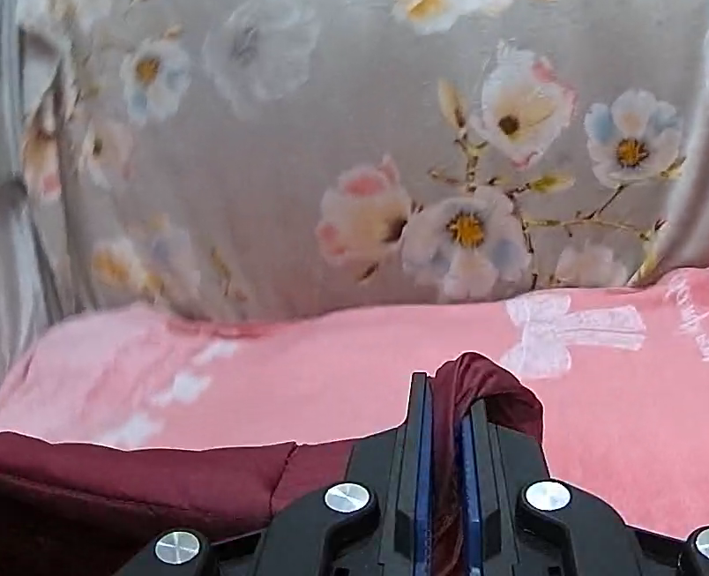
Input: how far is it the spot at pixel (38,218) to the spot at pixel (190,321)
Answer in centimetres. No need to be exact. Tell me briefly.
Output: From the spot at pixel (38,218) to the spot at pixel (190,321) it is 40 centimetres.
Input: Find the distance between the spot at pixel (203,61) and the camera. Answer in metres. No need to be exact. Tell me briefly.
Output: From the lens, the spot at pixel (203,61) is about 0.87 metres away.
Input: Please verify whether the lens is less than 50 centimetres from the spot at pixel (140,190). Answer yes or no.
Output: no
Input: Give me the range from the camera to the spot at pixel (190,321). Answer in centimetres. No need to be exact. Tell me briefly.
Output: From the lens, the spot at pixel (190,321) is about 112 centimetres away.
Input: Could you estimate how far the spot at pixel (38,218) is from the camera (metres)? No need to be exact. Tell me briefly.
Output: From the lens, the spot at pixel (38,218) is about 0.99 metres away.
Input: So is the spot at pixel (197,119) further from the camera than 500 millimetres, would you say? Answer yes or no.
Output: yes
